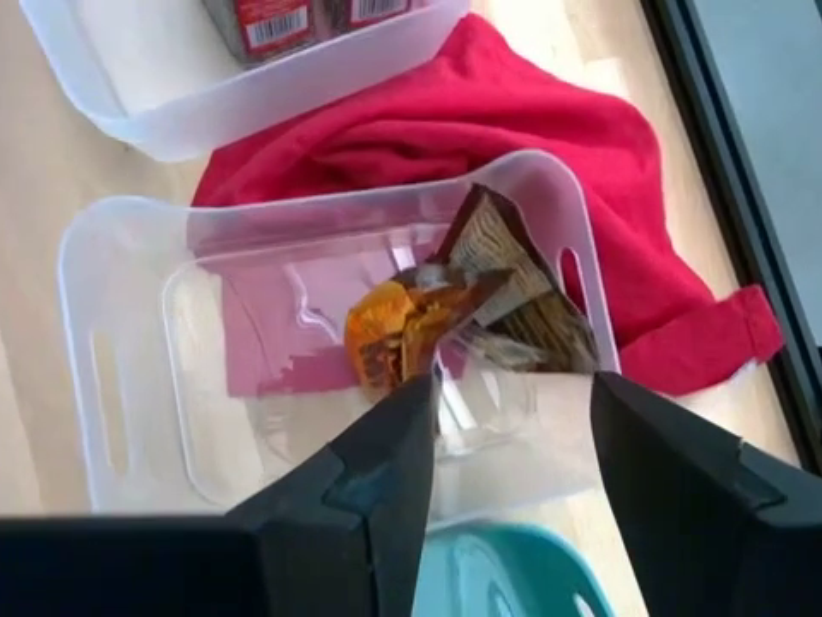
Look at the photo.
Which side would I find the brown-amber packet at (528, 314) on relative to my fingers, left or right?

right

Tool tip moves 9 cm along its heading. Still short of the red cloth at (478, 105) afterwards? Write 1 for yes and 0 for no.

1

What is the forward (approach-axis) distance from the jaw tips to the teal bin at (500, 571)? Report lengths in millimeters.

120 mm

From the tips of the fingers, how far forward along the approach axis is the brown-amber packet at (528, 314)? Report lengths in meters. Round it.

0.10 m

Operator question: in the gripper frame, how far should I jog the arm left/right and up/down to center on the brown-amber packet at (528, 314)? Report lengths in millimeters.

18 mm to the right, then 22 mm down

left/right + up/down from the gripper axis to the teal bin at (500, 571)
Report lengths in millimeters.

13 mm to the right, then 168 mm down

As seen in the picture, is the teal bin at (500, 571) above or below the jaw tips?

below

